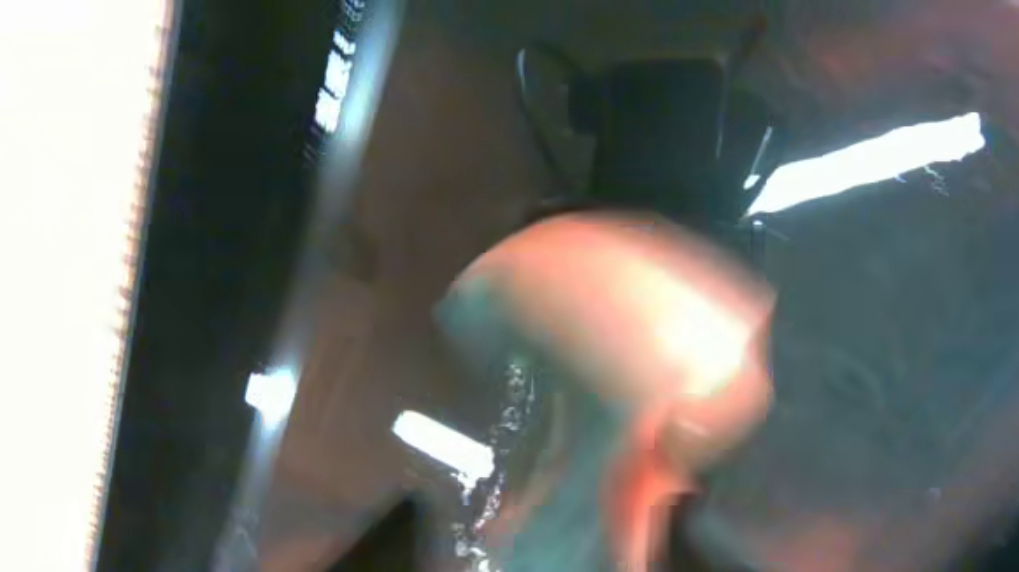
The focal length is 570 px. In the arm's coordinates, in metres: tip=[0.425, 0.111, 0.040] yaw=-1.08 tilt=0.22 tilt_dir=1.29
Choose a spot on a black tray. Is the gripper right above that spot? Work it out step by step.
Black tray: at (963, 353)
Spot straight below the gripper: (568, 409)
Offset right in the picture ≈ 0.081 m
Offset up in the picture ≈ 0.019 m
Picture right, in the arm's axes = (cos(yaw), sin(yaw)) = (cos(-1.08), sin(-1.08)) = (0.471, -0.882)
Picture up, in the arm's axes = (-sin(yaw), cos(yaw)) = (0.882, 0.471)
Move = offset right × picture right + offset up × picture up = 0.081 × (0.471, -0.882) + 0.019 × (0.882, 0.471) = (0.055, -0.062) m
New position = tip + move = (0.425, 0.111) + (0.055, -0.062) = (0.480, 0.049) m
Length of the move = √(0.055² + (-0.062)²) = 0.083 m
Lined up (within 0.02 m)? 0.083 ≥ 0.02, so no
